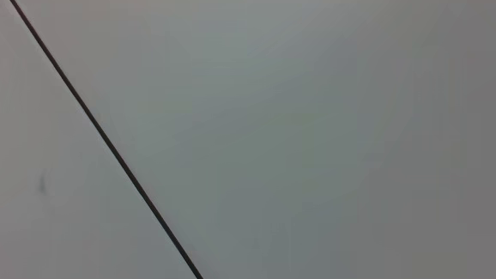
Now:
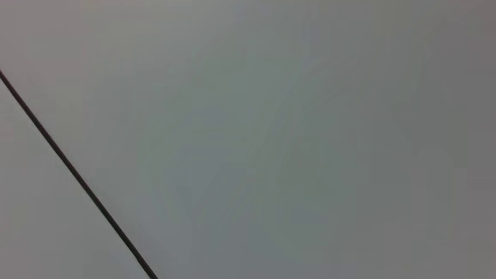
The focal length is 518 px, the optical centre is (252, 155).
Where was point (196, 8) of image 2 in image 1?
[273, 57]
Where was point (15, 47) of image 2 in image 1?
[106, 92]
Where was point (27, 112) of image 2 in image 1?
[114, 153]
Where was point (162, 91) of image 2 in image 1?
[239, 136]
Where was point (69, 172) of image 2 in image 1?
[151, 212]
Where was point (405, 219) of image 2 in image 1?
[484, 275]
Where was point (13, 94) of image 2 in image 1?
[102, 136]
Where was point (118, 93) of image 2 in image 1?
[198, 137]
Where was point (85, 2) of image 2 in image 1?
[170, 50]
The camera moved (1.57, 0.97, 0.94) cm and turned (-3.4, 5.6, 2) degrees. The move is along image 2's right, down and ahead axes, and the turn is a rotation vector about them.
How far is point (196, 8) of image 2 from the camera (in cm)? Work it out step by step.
In image 1: (273, 57)
Lens distortion: small
Without the rotation = (273, 57) rotated by (3.4, -5.6, -2) degrees = (218, 25)
Parallax in x = 218 - 196 = 22 px
Pixels from centre = 218 - 252 = -34 px
Depth = (focal length * move right - pixels from centre * move ahead) / parallax = (518 * 1.57 - (-34) * 0.94) / 22 = (813.26 - (-31.96)) / 22 = 845.22 / 22 = 38.4 cm
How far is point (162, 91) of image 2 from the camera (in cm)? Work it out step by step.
In image 1: (239, 136)
Lens distortion: small
Without the rotation = (239, 136) rotated by (3.4, -5.6, -2) degrees = (187, 106)
Parallax in x = 187 - 162 = 25 px
Pixels from centre = 187 - 252 = -65 px
Depth = (focal length * move right - pixels from centre * move ahead) / parallax = (518 * 1.57 - (-65) * 0.94) / 25 = (813.26 - (-61.1)) / 25 = 874.36 / 25 = 35.0 cm
